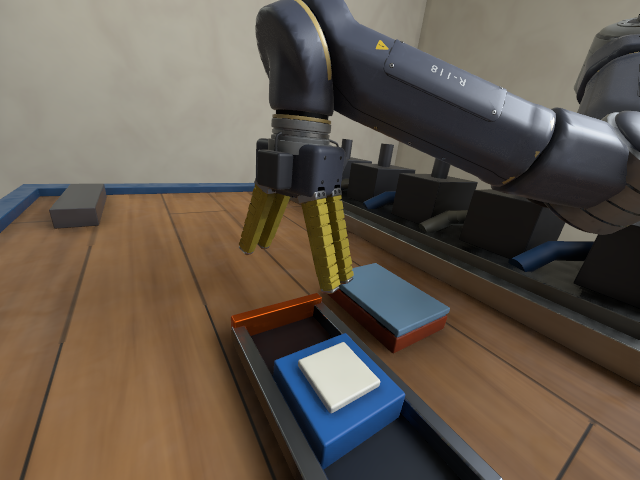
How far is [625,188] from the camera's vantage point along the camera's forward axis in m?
0.247

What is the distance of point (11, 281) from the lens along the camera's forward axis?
361mm

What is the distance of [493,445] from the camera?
224 millimetres

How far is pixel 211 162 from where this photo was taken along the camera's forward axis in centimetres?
239.3

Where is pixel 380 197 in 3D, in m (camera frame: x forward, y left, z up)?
(0.691, -0.156, 0.109)

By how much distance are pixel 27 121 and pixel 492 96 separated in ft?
8.493

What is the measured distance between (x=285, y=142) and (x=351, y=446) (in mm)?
262

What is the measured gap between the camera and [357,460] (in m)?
0.192

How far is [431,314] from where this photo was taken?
331 millimetres

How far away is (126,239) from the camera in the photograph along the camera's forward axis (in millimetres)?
518

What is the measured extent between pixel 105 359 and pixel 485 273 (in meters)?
0.521

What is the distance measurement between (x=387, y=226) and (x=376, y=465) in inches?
19.18

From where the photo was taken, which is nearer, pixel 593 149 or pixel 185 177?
pixel 593 149

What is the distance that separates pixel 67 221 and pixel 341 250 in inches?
22.73

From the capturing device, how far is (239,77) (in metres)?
2.274

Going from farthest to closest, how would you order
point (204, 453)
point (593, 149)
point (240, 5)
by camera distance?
point (240, 5) > point (593, 149) > point (204, 453)

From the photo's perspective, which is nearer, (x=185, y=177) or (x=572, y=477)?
(x=572, y=477)

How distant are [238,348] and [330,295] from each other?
0.557 feet

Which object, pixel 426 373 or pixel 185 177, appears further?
pixel 185 177

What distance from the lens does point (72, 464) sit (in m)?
0.183

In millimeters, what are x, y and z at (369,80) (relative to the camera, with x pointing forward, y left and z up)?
(234, -43, 139)

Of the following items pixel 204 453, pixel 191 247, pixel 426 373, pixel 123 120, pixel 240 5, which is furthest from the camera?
pixel 240 5

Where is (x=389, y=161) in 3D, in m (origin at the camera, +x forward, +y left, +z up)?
(0.750, -0.194, 0.219)
